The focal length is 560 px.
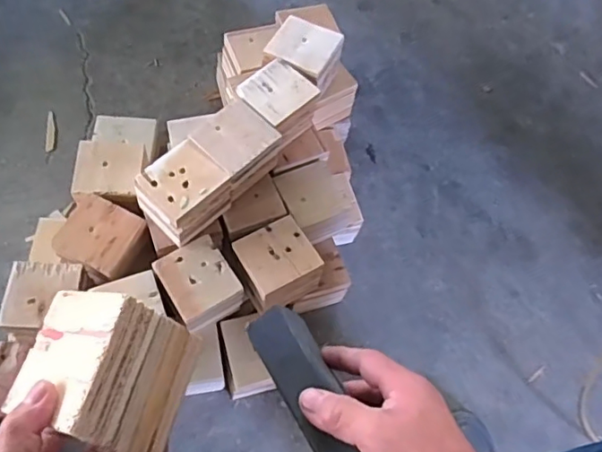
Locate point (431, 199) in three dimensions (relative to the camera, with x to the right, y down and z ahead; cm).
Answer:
(22.7, -4.7, 99.6)

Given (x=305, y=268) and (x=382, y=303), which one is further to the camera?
(x=382, y=303)

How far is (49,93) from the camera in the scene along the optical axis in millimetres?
1000

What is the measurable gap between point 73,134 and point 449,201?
68.0 cm

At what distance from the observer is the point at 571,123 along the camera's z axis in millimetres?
1100

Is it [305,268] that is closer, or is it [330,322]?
[305,268]

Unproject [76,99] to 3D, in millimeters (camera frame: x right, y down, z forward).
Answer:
(-420, -235, 1005)

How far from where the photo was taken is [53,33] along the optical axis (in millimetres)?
1066

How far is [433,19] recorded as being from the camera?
1206mm

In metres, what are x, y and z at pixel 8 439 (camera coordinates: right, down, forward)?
(-0.175, 0.128, 0.325)

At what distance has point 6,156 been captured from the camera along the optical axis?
3.049 feet

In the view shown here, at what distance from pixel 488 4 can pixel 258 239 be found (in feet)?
2.718

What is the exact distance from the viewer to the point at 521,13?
3.972 feet

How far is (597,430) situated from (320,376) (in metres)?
0.596

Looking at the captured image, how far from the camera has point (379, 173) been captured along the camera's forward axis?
1.003 metres

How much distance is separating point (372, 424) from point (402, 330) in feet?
1.679

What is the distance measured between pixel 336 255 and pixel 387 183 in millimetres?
235

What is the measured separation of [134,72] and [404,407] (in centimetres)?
88.1

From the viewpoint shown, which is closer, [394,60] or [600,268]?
[600,268]

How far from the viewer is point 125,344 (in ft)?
1.193

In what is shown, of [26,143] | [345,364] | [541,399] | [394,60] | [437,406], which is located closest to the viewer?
[437,406]

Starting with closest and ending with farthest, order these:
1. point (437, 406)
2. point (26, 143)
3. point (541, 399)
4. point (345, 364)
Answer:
point (437, 406) → point (345, 364) → point (541, 399) → point (26, 143)

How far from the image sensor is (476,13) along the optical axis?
1.208 m
